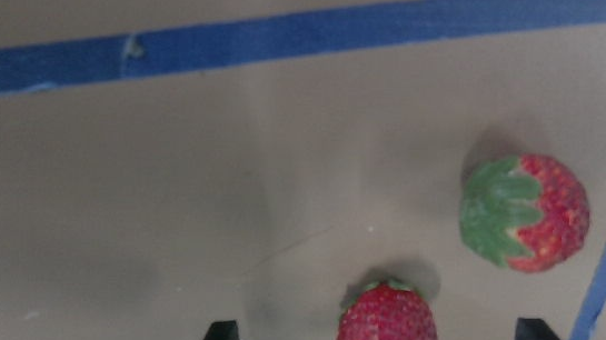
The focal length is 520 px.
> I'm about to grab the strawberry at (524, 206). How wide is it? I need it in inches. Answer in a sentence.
From the image, the width of the strawberry at (524, 206) is estimated at 1.2 inches.
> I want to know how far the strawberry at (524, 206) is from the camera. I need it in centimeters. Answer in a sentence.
The distance from the camera to the strawberry at (524, 206) is 12.7 centimeters.
